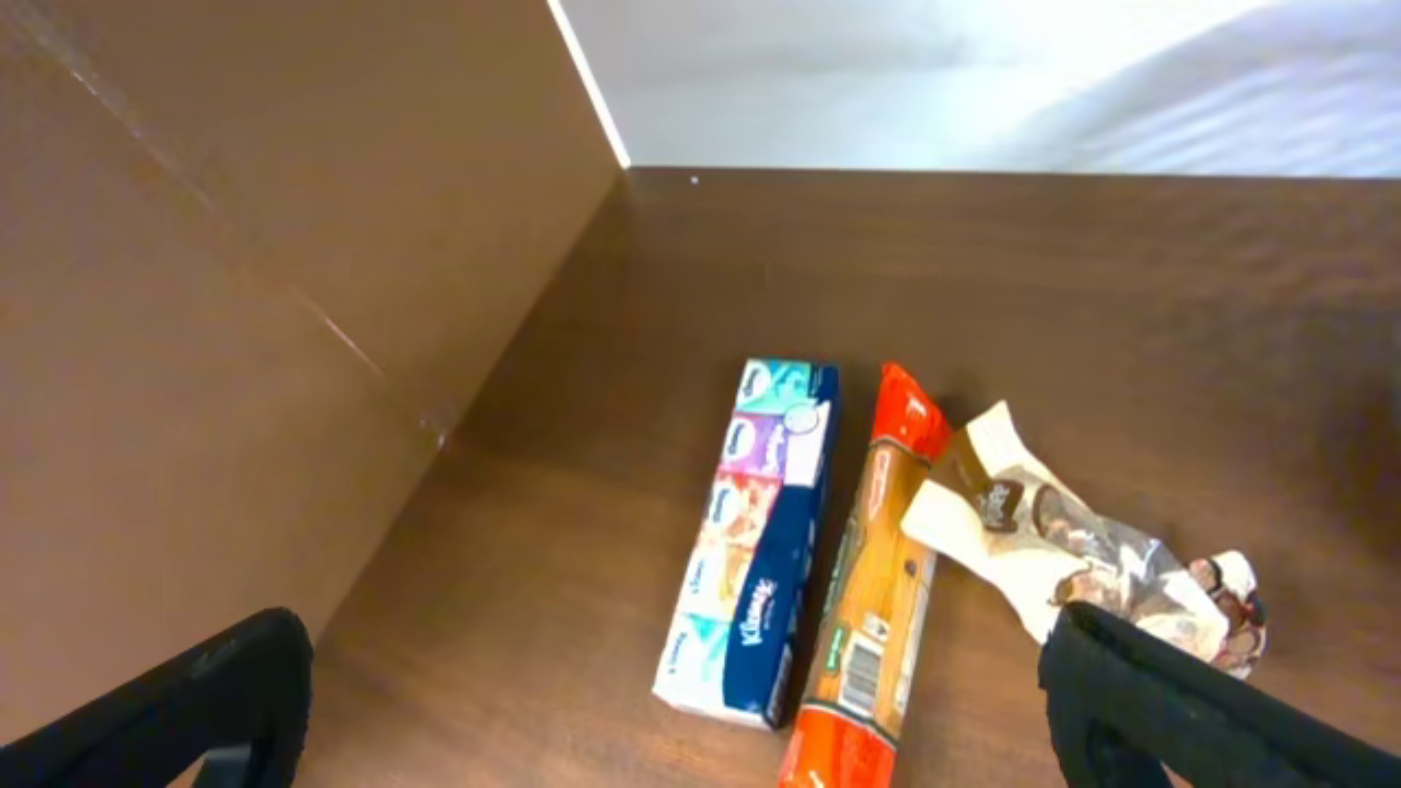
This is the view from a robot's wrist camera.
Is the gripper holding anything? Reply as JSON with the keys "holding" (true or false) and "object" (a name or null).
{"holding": false, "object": null}
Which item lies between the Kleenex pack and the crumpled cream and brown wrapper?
The long orange packet
Could you estimate how far the orange packet at column 872, row 581 is from the camera? Round it. Reply in plain English.
Estimated at 44 centimetres.
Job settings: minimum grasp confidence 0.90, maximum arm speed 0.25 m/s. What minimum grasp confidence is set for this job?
The minimum grasp confidence is set to 0.90.
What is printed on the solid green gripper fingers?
The gripper fingers are black, not green, and no printing can be seen on them.
